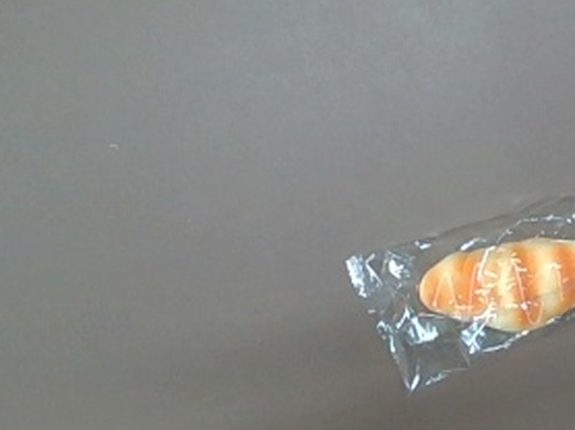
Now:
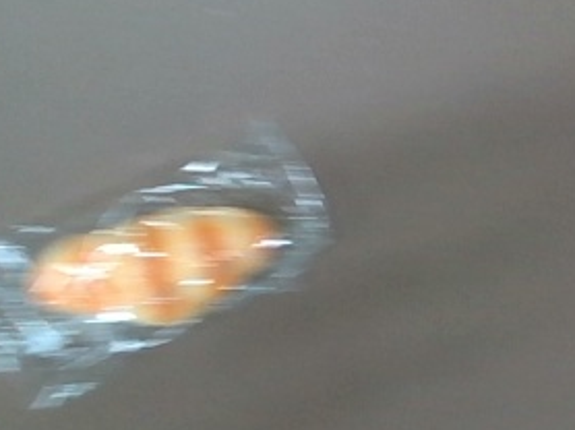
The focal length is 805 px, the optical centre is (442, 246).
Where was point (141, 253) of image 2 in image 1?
[508, 267]
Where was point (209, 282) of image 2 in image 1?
[557, 296]
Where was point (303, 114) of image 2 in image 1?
out of view
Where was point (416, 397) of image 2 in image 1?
out of view
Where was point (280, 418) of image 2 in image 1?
out of view
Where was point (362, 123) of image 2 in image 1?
out of view
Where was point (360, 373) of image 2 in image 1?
out of view
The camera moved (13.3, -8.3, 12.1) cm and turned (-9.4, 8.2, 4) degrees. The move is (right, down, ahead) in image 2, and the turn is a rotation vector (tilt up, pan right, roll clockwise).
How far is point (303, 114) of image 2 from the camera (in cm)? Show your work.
Match in image 1: out of view, so can't triangulate
Depth by eye ≈ 45.9 cm
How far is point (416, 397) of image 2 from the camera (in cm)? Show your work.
Match in image 1: out of view, so can't triangulate
Depth by eye ≈ 52.1 cm
